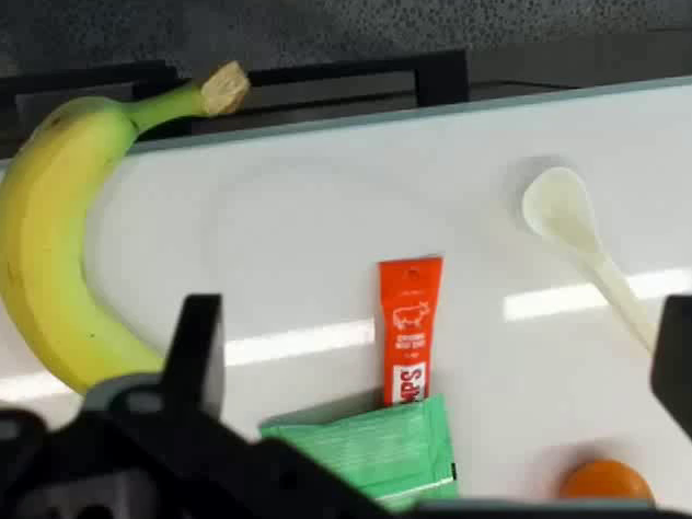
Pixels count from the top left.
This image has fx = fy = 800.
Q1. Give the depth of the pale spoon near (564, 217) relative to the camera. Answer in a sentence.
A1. The depth of the pale spoon near (564, 217) is 44.4 cm.

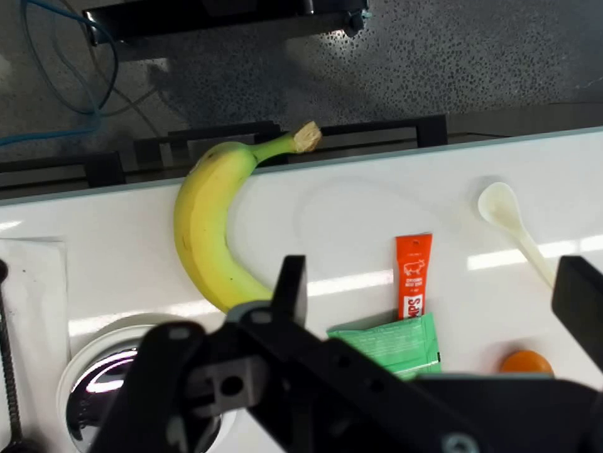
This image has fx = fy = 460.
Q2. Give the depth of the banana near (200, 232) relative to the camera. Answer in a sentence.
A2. The depth of the banana near (200, 232) is 37.4 cm.

